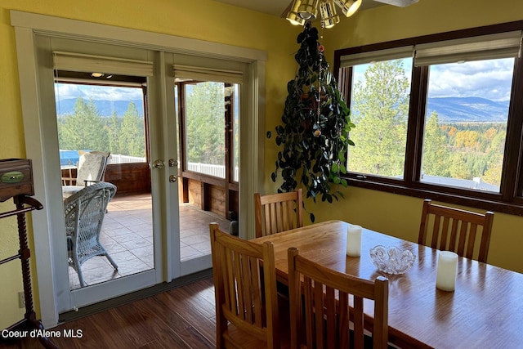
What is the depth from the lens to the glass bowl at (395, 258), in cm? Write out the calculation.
Edges: (370, 256), (415, 259)
Real size across the view ≈ 21.8 cm
Size in pixels = √((415 − 370)² + (259 − 256)²) = 45 px
Focal length ≈ 350 px
Depth = focal length × real size / size in pixels = 350 × 21.8 / 45 = 169.6 cm
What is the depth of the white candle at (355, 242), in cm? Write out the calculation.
Edges: (354, 224), (353, 257)
Real size across the view ≈ 17.0 cm
Size in pixels = √((354 − 353)² + (257 − 224)²) = 33 px
Depth = focal length × real size / size in pixels = 350 × 17.0 / 33 = 180.3 cm
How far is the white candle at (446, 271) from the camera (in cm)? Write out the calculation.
Edges: (448, 251), (445, 291)
Real size across the view ≈ 17.2 cm
Size in pixels = √((448 − 445)² + (291 − 251)²) = 40 px
Depth = focal length × real size / size in pixels = 350 × 17.2 / 40 = 150.5 cm
